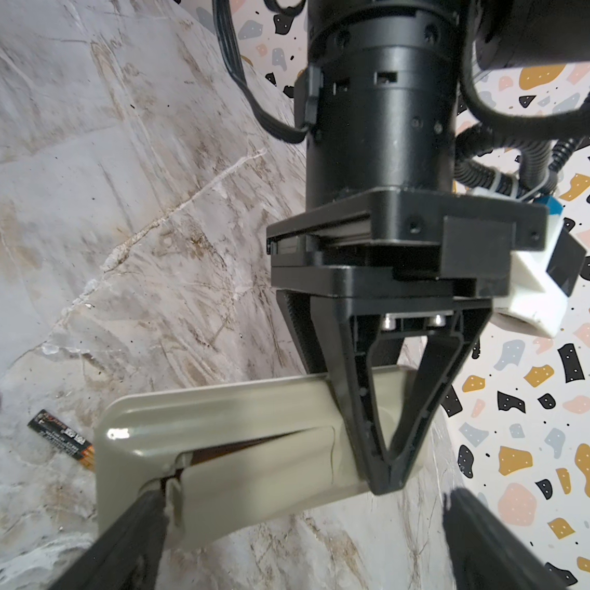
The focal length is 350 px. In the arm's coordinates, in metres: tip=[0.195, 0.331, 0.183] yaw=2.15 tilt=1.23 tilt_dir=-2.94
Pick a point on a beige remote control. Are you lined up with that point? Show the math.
Beige remote control: at (238, 448)
Where the gripper would land if lowered straight down: (220, 520)
Offset right in the picture ≈ -0.001 m
Offset up in the picture ≈ 0.020 m
Picture right, in the arm's axes = (cos(yaw), sin(yaw)) = (cos(2.15), sin(2.15)) = (-0.547, 0.837)
Picture up, in the arm's axes = (-sin(yaw), cos(yaw)) = (-0.837, -0.547)
Move = offset right · picture right + offset up · picture up = -0.001 · (-0.547, 0.837) + 0.020 · (-0.837, -0.547) = (-0.016, -0.012) m
Goal = tip + move = (0.195, 0.331) + (-0.016, -0.012) = (0.179, 0.319) m
Length of the move = √((-0.016)² + (-0.012)²) = 0.02000 m
Lined up (within 0.02 m)? 0.02000 ≥ 0.02, so no
